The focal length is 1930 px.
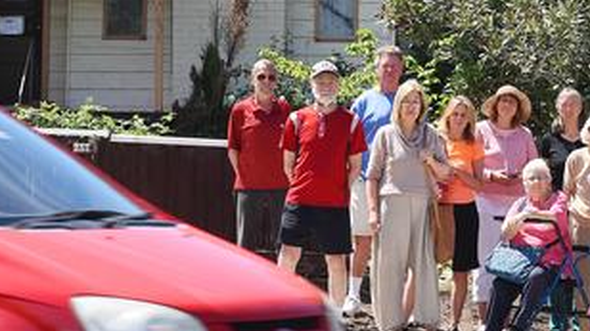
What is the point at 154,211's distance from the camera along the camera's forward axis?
8299 mm

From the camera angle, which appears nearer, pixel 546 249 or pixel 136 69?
pixel 546 249

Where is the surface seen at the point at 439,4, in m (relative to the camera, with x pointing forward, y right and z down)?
(17.90, 1.35, -1.50)

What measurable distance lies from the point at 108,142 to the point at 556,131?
14.3 feet

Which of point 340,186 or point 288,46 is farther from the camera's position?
point 288,46

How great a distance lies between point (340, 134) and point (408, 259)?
103 centimetres

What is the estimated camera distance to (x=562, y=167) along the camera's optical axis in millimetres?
14722

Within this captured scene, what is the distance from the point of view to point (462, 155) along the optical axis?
1428 cm

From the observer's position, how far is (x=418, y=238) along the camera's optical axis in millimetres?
13902

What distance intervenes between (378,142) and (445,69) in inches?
398

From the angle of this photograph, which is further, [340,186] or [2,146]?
[340,186]

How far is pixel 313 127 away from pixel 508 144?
1685 mm

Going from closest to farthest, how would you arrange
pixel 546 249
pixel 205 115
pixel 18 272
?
1. pixel 18 272
2. pixel 546 249
3. pixel 205 115

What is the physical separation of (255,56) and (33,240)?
19538 mm

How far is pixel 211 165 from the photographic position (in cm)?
1752

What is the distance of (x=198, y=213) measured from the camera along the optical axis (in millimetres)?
17505

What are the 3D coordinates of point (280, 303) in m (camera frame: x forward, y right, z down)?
(7.34, -0.05, 0.52)

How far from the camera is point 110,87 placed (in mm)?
27416

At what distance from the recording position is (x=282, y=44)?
2659 centimetres

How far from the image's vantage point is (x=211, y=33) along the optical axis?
26529mm

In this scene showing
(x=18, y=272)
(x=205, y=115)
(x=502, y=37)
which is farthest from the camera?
(x=205, y=115)

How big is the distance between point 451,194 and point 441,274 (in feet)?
9.55

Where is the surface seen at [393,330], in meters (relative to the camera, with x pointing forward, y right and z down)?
(13.86, 0.71, 1.18)
